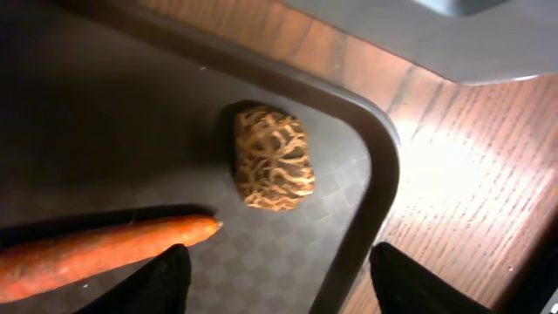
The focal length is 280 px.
Prompt: How much further along its pointing direction must the tool tip go to reach the level of the dark serving tray at 126,92? Report lengths in cm. Round it. Leave out the unit.
Response: 8

Prompt: Would the gripper still be short of the carrot at 44,264 after advancing 2 cm in the direction it points?
Response: Yes

Prompt: How far apart sideways are the gripper tips and the dark serving tray at 126,92, and in what direction? Report lengths in cm. Round it. Leave out the unit. Positive means right.
Response: -8

